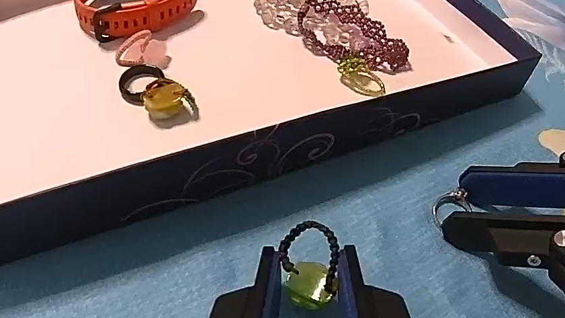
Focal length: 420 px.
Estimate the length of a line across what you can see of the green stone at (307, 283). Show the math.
True size ≈ 1.6 cm
Edges: (301, 262), (316, 309)
Apparent size = √((316 - 301)² + (309 - 262)²) = 49 px
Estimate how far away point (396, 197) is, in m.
0.17
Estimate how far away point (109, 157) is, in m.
0.15
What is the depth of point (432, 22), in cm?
26.9
